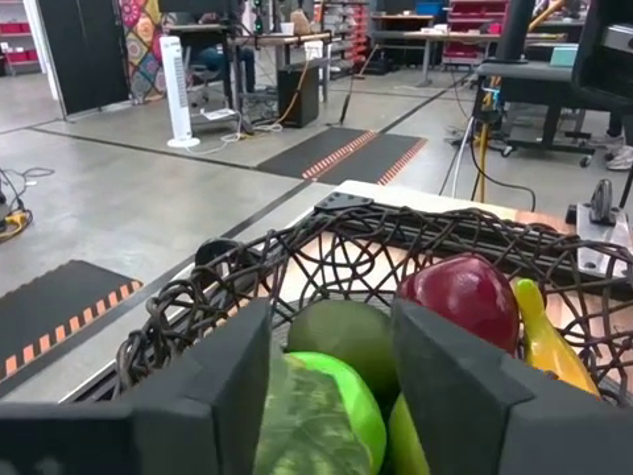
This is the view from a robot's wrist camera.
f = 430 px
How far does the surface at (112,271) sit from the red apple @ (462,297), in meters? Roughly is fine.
1.9
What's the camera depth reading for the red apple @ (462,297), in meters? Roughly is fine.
0.3
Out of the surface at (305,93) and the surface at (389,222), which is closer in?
surface at (389,222)
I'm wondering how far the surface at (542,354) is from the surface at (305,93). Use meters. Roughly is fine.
3.9
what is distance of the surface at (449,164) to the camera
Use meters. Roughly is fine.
3.1
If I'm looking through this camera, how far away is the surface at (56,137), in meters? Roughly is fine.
3.8
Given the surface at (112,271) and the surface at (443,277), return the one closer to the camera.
surface at (443,277)
